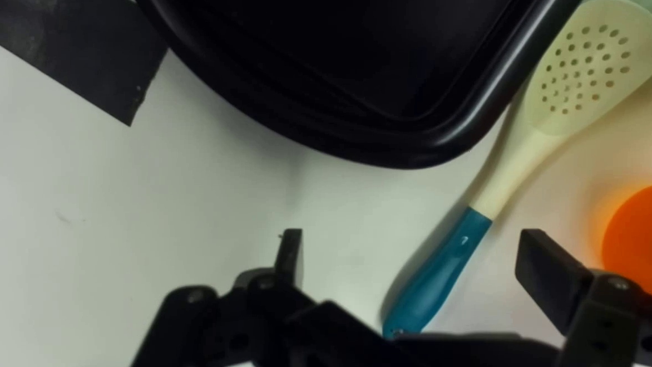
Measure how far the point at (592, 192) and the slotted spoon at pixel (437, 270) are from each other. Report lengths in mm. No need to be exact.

75

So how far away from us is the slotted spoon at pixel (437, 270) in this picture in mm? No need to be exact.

182

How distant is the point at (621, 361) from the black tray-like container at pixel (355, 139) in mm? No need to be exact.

101

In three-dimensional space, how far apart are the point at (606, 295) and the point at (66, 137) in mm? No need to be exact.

222

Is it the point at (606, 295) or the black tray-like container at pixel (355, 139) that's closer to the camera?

point at (606, 295)

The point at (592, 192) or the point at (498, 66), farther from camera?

point at (592, 192)

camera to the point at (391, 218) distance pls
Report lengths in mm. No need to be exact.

189

